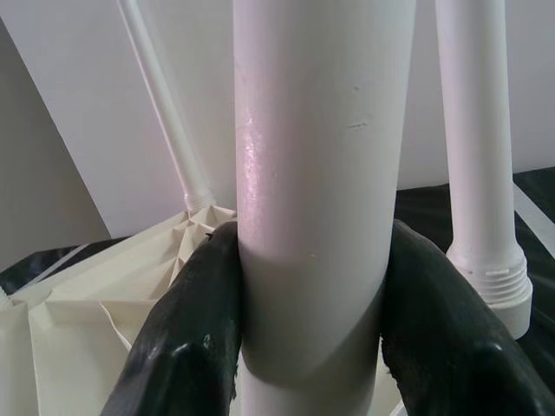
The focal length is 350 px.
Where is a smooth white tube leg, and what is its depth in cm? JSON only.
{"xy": [323, 64], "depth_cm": 6.0}
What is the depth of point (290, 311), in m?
0.069
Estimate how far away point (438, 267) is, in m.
0.066
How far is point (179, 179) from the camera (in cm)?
62.5
